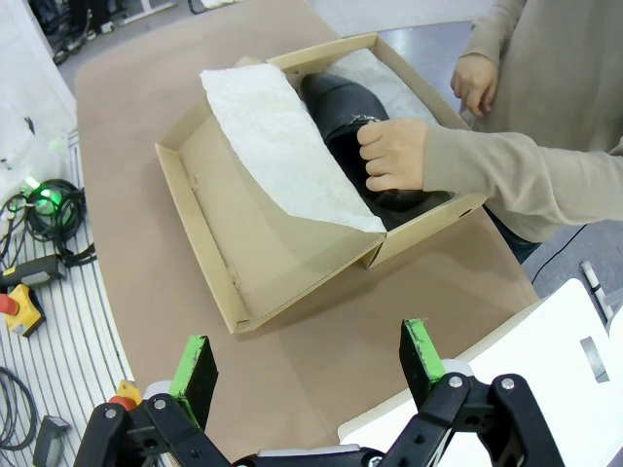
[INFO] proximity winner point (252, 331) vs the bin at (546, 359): the bin at (546, 359)
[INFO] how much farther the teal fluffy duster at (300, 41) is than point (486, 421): teal fluffy duster not found
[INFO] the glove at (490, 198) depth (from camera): not in view
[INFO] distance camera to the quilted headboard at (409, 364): quilted headboard not visible
